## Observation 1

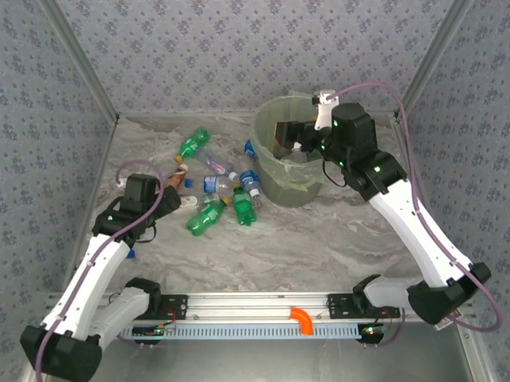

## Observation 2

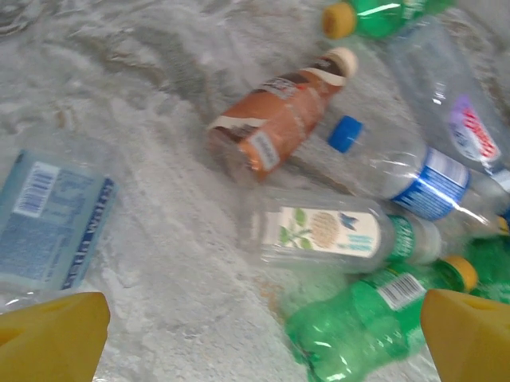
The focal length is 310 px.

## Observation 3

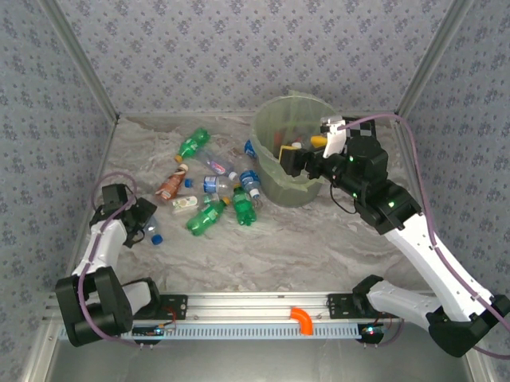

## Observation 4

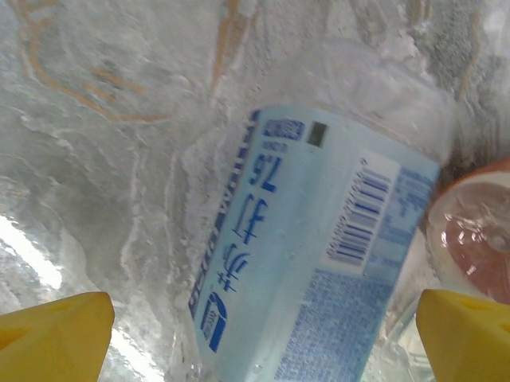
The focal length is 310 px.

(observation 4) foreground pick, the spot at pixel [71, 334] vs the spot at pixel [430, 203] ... spot at pixel [71, 334]
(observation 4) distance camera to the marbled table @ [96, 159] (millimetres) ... 114
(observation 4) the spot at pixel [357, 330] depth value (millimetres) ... 88
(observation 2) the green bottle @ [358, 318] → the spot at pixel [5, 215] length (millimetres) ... 232
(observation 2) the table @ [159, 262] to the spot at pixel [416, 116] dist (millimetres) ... 283
